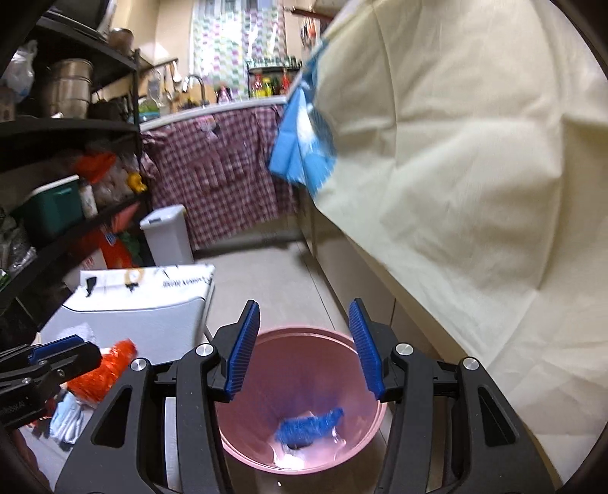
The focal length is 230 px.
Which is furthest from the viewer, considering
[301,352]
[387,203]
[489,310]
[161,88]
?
[161,88]

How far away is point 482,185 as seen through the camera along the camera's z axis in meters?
0.11

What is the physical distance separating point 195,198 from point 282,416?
108.2 centimetres

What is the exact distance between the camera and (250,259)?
1226 mm

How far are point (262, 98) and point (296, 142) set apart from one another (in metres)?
0.49

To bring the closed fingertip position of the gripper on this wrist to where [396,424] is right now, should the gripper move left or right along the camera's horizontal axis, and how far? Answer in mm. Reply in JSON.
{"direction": "right", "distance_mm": 25}

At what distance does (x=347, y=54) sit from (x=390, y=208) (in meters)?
0.24

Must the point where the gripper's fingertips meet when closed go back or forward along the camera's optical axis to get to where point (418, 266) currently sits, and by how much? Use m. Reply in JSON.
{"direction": "forward", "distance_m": 0.056}

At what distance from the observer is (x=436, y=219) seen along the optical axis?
0.16 metres

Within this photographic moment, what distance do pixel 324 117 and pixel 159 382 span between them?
0.45 meters

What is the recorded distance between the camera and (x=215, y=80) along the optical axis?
1.35 meters

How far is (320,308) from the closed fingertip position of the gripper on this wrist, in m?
0.74

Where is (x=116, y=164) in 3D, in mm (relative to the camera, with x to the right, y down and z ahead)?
(-963, -436, 853)

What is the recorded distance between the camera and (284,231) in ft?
4.47

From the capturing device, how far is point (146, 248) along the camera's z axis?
3.529 feet

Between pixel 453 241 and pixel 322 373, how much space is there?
354mm

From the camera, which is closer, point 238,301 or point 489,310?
point 489,310

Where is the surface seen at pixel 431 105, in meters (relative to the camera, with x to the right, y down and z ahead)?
(0.115, -0.129, 0.158)

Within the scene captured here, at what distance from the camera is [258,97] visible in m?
1.32

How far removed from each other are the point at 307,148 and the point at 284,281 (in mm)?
636

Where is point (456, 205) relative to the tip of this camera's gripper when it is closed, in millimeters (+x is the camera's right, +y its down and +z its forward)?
(108, -68, 10)

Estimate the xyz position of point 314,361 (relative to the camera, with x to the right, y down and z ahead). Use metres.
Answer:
(0.020, 0.204, 0.391)

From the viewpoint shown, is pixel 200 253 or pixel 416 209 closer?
pixel 416 209

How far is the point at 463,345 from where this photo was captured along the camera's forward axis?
120 millimetres

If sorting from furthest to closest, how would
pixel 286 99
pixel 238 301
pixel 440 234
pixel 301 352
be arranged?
pixel 286 99, pixel 238 301, pixel 301 352, pixel 440 234

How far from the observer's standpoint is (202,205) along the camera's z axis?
1142 millimetres

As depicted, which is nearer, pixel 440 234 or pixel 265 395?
pixel 440 234
